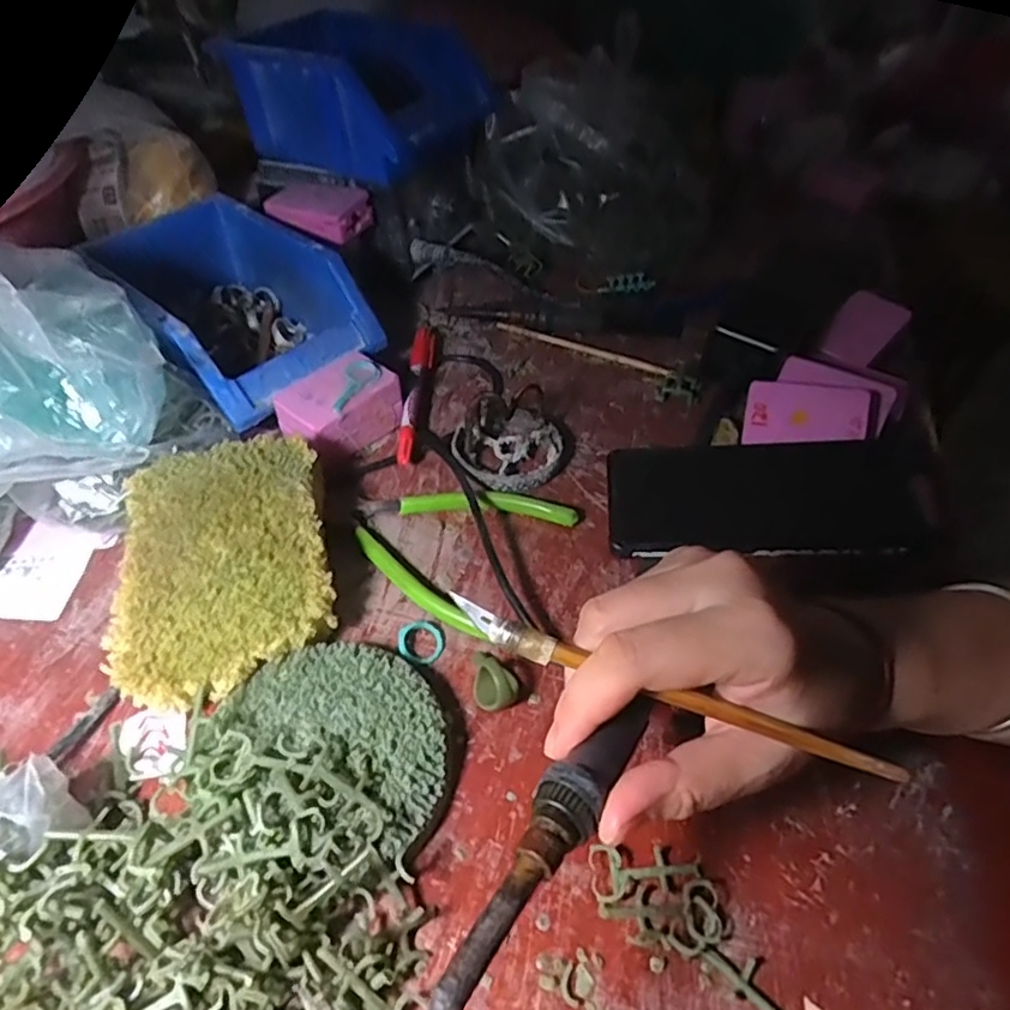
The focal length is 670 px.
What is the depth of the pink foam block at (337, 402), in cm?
42.7
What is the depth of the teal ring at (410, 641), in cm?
33.6
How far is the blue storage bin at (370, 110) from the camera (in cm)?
51.9
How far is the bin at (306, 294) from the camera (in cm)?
46.4
